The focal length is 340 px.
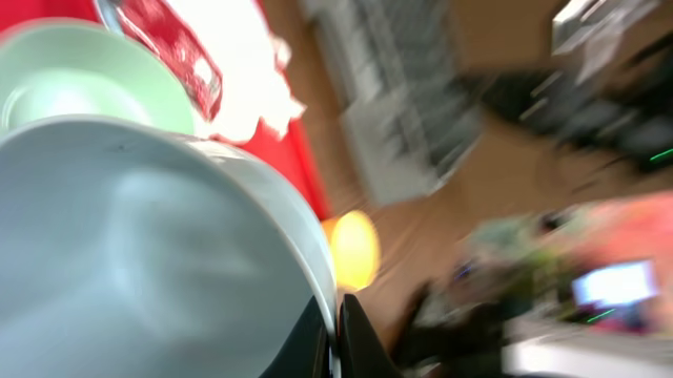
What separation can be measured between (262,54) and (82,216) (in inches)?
11.26

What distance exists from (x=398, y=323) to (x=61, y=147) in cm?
52.8

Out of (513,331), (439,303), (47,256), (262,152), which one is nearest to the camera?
(47,256)

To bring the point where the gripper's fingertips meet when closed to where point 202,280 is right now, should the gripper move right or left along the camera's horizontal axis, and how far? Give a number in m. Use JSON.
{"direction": "left", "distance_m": 0.051}

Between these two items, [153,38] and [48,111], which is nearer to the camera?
[48,111]

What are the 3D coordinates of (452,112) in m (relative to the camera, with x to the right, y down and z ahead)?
(0.224, -0.150, 0.660)

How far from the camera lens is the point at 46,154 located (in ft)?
0.306

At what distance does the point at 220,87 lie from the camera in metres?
0.299

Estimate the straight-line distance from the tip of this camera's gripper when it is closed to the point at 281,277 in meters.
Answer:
0.032

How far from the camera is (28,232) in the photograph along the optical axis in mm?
103

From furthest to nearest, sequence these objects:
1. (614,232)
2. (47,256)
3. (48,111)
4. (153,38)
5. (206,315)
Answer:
(614,232)
(153,38)
(48,111)
(206,315)
(47,256)

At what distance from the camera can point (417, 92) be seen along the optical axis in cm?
51.6

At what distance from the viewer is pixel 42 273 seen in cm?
11.0

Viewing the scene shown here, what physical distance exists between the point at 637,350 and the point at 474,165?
0.618 m

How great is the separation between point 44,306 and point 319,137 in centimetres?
38.3

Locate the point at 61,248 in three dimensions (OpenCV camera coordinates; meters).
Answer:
(-0.093, 0.020, 0.114)

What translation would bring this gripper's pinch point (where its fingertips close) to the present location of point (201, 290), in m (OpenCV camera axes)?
(-0.052, 0.006, 0.038)

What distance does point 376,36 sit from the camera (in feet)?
1.619

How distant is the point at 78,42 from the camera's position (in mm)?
223

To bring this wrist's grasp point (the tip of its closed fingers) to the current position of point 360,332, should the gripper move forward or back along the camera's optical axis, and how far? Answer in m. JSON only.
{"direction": "back", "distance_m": 0.026}

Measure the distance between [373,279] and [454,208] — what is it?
0.457 metres

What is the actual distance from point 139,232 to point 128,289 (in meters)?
0.024

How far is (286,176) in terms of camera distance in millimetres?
401

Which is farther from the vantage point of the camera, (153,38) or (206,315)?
(153,38)

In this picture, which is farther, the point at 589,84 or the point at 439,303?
the point at 439,303

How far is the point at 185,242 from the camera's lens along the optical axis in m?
0.129

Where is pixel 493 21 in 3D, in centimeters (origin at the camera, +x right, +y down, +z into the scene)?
(37.9, -40.9, 81.8)
